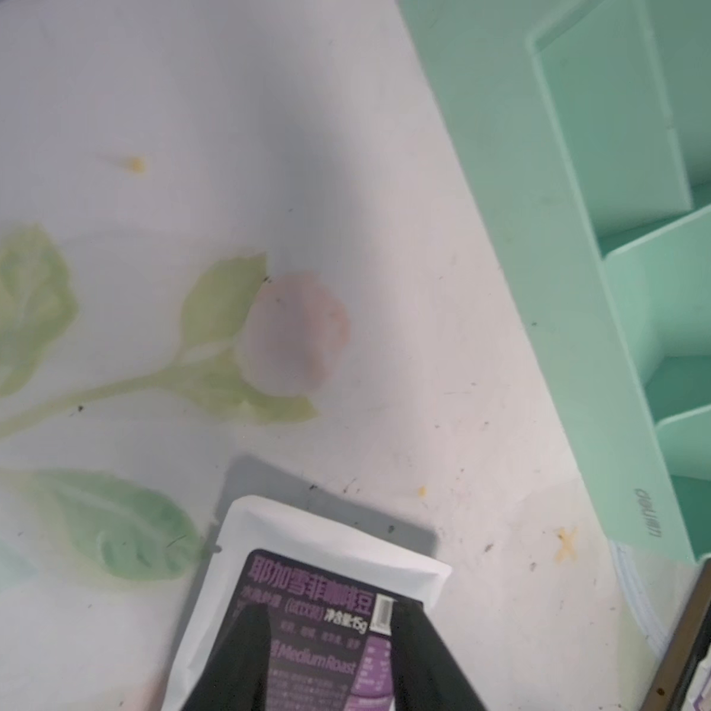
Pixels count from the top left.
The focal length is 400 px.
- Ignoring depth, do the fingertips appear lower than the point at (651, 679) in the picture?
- No.
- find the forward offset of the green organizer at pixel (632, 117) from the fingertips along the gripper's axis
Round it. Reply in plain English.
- 4 inches forward.
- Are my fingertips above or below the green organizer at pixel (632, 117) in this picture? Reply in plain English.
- The fingertips appear below the green organizer at pixel (632, 117) in the picture.
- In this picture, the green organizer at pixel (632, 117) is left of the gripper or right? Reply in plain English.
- I'm going with right.
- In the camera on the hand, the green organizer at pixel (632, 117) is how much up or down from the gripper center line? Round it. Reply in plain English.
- Around 4 inches up, I think.
